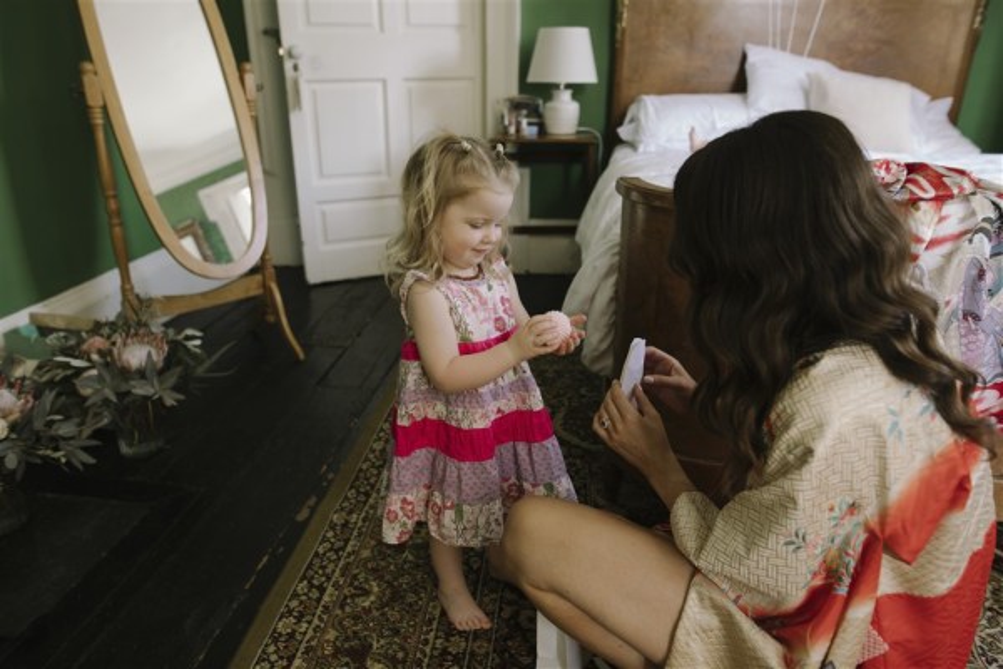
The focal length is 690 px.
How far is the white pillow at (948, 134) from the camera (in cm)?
321.1
